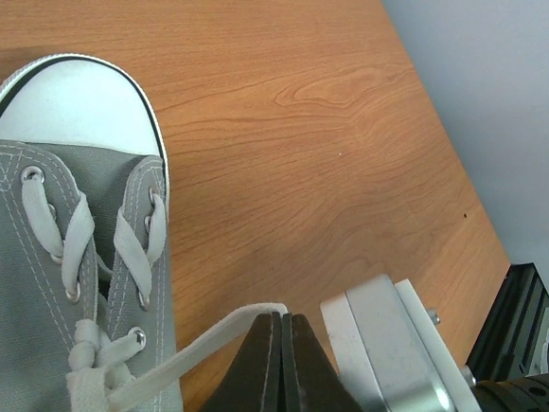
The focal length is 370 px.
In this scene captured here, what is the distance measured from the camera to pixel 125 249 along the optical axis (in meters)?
0.143

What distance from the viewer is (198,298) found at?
0.722 feet

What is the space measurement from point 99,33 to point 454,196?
448mm

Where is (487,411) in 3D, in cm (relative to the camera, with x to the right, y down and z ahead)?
(8.6, 8.3, 14.7)

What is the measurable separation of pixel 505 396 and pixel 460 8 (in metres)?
0.569

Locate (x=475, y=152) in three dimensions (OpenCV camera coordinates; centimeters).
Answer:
(32.6, -8.6, 59.0)

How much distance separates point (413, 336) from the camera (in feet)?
0.310

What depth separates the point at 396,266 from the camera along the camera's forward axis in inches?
14.03

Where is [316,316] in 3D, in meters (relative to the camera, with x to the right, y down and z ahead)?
(0.031, 0.082, 0.274)

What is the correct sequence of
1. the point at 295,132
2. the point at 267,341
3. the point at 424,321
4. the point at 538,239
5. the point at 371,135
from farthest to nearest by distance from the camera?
the point at 538,239, the point at 371,135, the point at 295,132, the point at 424,321, the point at 267,341

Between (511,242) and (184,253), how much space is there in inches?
22.98

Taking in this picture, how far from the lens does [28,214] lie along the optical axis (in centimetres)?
14.3

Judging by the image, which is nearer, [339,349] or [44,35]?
[339,349]

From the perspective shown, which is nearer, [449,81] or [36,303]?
[36,303]

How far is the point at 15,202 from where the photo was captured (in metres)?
0.146

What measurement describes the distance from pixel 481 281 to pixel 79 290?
468 mm

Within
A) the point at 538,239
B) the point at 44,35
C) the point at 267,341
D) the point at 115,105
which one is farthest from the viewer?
the point at 538,239

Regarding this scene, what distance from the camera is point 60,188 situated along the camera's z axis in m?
0.148

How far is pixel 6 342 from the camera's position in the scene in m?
0.138

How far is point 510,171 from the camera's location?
1.860 ft

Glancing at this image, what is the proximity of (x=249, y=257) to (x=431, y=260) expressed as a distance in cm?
24.1

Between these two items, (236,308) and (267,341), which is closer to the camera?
(267,341)

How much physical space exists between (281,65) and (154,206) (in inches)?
8.82
